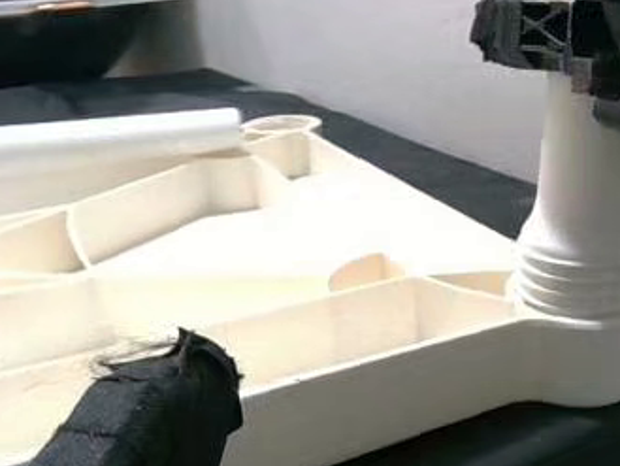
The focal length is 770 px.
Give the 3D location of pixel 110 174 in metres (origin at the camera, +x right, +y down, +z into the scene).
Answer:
(-0.113, -0.033, 0.464)

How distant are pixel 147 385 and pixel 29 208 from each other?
38.9 cm

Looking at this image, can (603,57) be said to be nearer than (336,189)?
Yes

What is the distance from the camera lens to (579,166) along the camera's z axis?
252mm

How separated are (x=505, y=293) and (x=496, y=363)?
0.04 meters

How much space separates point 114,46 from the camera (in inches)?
39.09

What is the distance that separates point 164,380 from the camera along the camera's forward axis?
86mm

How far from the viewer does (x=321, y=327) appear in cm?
29.4

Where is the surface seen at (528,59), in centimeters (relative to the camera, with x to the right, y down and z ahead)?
(6.6, -5.2, 22.8)

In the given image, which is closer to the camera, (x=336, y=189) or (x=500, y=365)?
(x=500, y=365)

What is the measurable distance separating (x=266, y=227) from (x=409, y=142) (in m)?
0.29

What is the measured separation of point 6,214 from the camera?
0.44 meters

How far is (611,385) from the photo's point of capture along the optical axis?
27.1 centimetres

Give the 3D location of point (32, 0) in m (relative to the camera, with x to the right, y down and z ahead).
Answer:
(-0.315, -0.266, 0.961)

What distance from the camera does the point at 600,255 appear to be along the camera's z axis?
26.1cm

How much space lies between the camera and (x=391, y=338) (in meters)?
0.30

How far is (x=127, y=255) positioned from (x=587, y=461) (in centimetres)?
28.3

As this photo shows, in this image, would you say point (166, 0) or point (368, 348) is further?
point (166, 0)

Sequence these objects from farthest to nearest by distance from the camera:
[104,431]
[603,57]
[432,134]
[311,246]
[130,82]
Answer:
1. [130,82]
2. [432,134]
3. [311,246]
4. [603,57]
5. [104,431]

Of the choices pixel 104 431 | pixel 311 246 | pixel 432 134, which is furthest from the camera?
pixel 432 134

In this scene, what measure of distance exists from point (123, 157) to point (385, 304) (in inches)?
8.50

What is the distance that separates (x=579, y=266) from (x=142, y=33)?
34.75 inches

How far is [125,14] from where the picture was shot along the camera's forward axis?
0.96m
